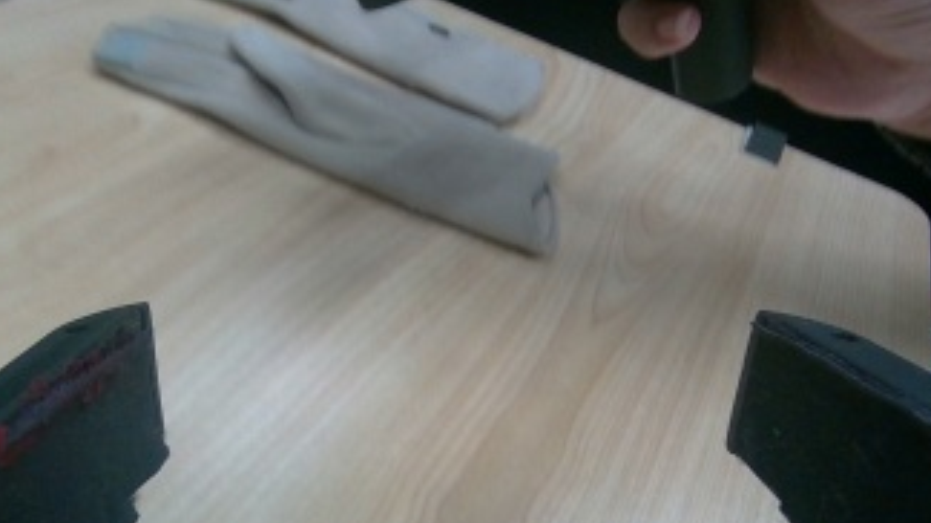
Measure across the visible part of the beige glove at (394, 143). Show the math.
Real size ~ 23.8 cm
Endpoints: (111, 27), (553, 208)
Size in the image = sqrt((553 - 111)**2 + (208 - 27)**2) = 478 px
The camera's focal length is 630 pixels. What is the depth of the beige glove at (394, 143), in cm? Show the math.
Depth = focal length * real size / size in the image = 630 * 23.8 / 478 = 31.4 cm
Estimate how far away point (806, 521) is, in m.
0.08
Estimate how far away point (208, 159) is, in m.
0.27
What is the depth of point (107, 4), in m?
0.37
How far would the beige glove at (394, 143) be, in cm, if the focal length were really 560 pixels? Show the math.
Depth = focal length * real size / size in the image = 560 * 23.8 / 478 = 27.9 cm
